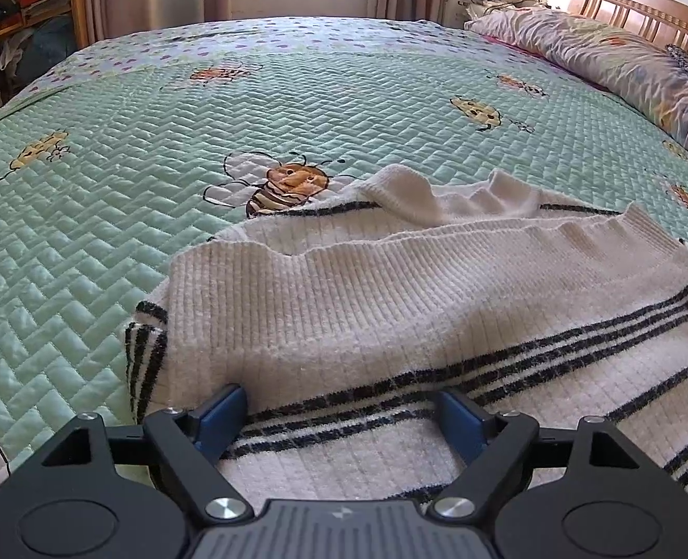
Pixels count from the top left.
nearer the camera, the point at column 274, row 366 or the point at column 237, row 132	the point at column 274, row 366
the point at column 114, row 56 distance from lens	78 cm
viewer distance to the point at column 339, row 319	16 cm
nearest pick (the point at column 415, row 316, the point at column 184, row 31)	the point at column 415, row 316
